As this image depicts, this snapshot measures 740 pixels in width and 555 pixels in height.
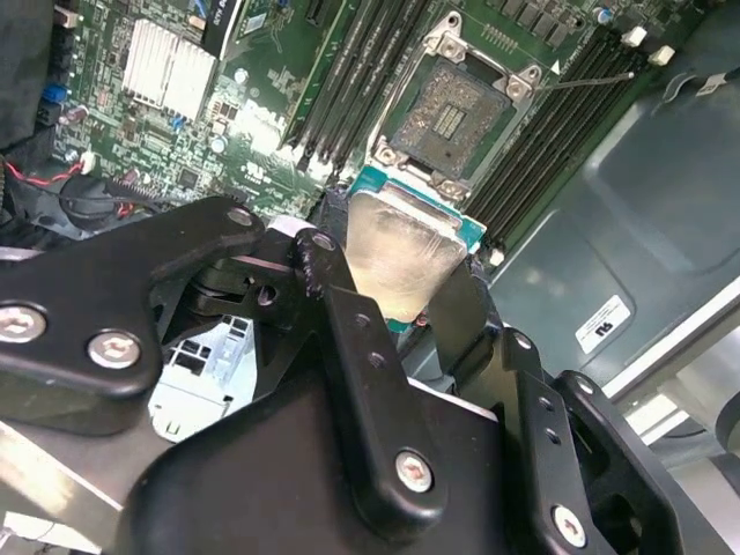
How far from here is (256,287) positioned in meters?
0.105

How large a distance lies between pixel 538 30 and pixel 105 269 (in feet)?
0.840

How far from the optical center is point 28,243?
26.2 cm

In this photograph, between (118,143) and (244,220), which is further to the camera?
(118,143)

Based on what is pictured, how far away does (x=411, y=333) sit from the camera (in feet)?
1.305

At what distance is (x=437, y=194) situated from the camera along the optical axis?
30.0 centimetres

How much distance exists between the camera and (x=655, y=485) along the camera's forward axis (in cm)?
8.8

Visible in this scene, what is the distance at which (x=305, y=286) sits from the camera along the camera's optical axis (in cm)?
9.7

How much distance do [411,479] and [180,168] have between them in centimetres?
28.9

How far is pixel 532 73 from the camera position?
0.867 feet

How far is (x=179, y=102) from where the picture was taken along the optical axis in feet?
0.885

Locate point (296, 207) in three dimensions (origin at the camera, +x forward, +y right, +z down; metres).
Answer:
(0.316, -0.049, -0.047)

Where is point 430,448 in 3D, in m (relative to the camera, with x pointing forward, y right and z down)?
(0.067, 0.009, 0.025)

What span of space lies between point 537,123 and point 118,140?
26.3 centimetres

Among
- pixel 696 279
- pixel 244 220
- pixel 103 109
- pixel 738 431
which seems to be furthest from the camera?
pixel 738 431

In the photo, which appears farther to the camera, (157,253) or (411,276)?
(411,276)

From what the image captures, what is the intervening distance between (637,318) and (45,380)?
22.4 cm
